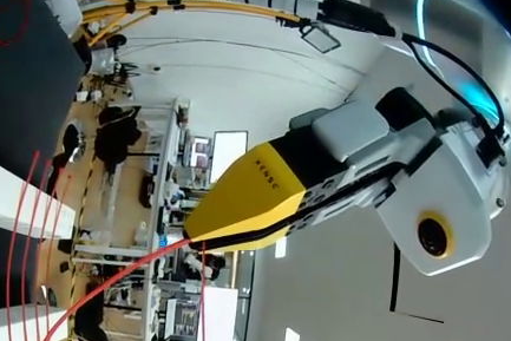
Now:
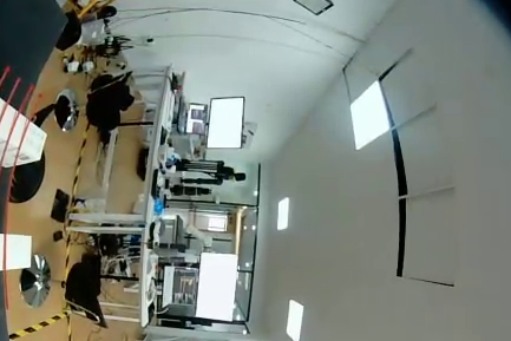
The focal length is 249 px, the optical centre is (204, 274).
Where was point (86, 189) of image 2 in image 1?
[91, 219]
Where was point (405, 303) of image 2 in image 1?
[397, 338]
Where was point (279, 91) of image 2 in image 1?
[281, 123]
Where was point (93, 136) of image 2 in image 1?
[99, 166]
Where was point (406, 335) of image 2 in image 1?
out of view
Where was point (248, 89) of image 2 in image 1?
[251, 121]
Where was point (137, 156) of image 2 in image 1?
[140, 184]
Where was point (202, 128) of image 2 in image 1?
[206, 161]
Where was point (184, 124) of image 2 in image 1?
[189, 158]
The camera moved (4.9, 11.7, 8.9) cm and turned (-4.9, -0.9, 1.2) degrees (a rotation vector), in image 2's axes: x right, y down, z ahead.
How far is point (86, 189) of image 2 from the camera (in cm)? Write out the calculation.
In image 1: (91, 219)
Lens distortion: too large to triangulate
Depth ≈ 209.9 cm
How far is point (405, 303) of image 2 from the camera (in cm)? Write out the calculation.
In image 1: (397, 338)
Lens distortion: too large to triangulate
Depth ≈ 134.9 cm
